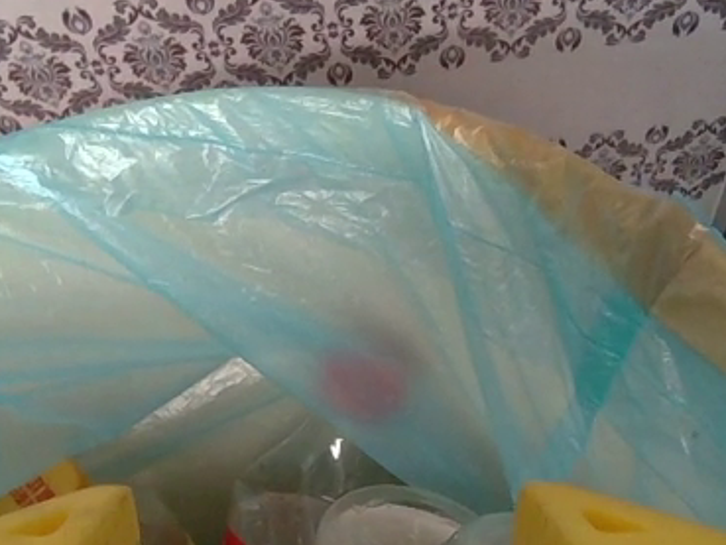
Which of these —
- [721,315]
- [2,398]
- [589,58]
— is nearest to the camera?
[721,315]

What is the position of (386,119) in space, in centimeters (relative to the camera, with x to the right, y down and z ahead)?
(0.6, -3.9, 19.5)

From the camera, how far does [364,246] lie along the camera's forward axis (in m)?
0.219

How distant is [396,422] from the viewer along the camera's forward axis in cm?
24.9

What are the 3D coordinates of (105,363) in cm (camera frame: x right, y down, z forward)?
(-7.9, 2.8, 23.4)

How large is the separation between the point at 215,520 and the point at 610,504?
239mm

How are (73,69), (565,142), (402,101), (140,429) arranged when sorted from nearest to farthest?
(402,101) < (140,429) < (73,69) < (565,142)

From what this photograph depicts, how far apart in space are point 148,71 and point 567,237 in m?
0.271

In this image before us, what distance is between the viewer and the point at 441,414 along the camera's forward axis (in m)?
0.242

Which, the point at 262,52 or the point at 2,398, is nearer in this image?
the point at 2,398

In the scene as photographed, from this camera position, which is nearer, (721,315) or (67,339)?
(721,315)

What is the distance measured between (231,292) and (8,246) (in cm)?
6.5

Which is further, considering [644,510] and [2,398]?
[2,398]

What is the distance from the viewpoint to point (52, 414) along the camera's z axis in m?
0.231

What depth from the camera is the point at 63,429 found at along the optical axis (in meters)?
0.235

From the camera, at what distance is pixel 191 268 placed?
228 millimetres

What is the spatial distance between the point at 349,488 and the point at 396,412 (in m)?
0.036

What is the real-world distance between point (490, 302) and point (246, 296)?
74 mm

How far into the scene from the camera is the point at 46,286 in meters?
0.215

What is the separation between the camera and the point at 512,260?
0.197 meters

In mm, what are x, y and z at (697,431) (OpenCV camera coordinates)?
(71, 34, 169)

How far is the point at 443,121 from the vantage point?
191mm

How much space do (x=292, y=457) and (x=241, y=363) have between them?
0.047 metres
